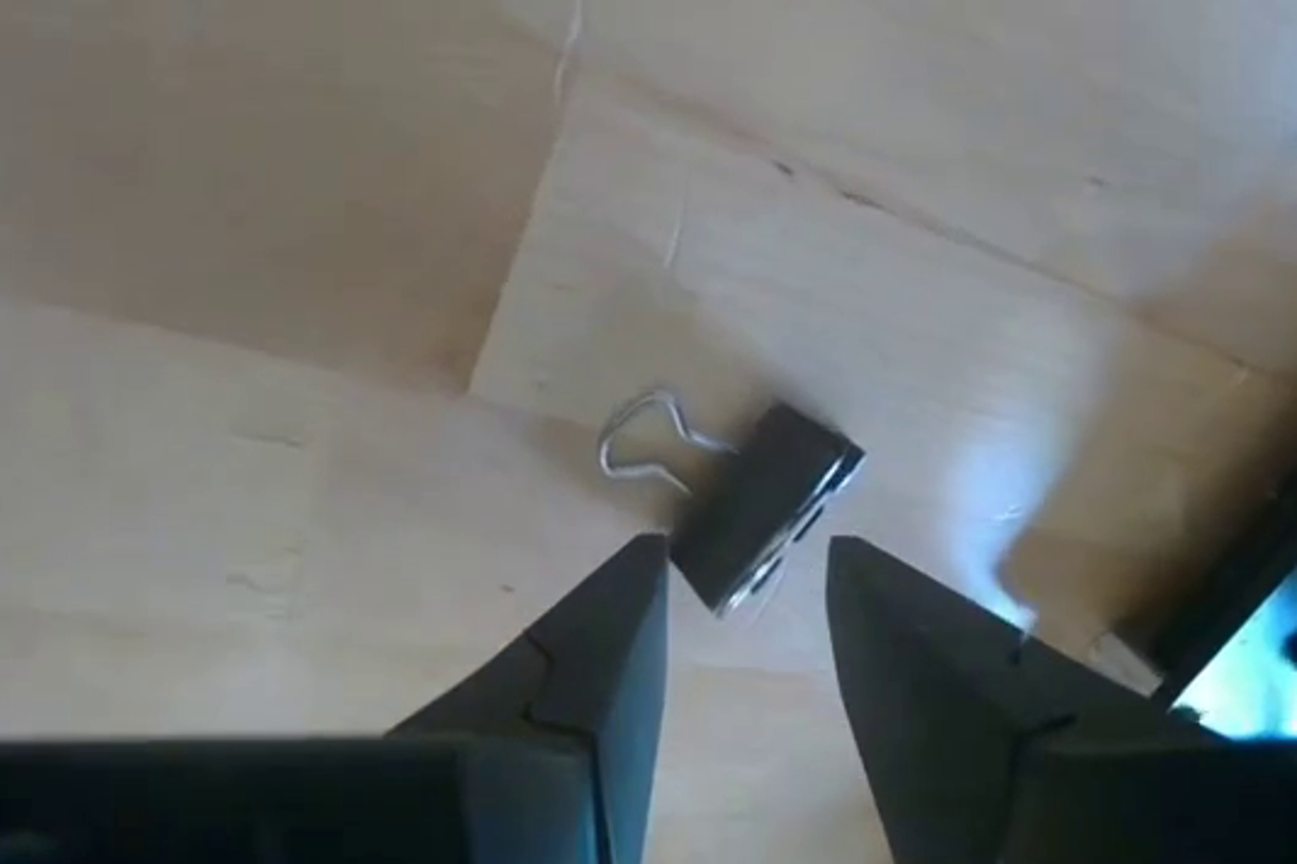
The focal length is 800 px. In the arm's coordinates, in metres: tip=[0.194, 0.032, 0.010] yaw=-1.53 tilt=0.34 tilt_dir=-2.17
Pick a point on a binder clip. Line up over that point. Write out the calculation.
Binder clip: at (787, 470)
Spot straight below the gripper: (701, 450)
Gap right in the picture ~ 0.012 m
Gap up in the picture ~ 0.001 m
Picture right, in the arm's axes = (cos(yaw), sin(yaw)) = (cos(-1.53), sin(-1.53)) = (0.041, -0.999)
Picture up, in the arm's axes = (-sin(yaw), cos(yaw)) = (0.999, 0.041)
Move = gap right * picture right + gap up * picture up = 0.012 * (0.041, -0.999) + 0.001 * (0.999, 0.041) = (0.001, -0.012) m
Goal = tip + move = (0.194, 0.032) + (0.001, -0.012) = (0.195, 0.020) m
Length of the move = sqrt(0.001**2 + (-0.012)**2) = 0.012 m
Lined up already (within 0.02 m)? 0.012 < 0.02, so yes
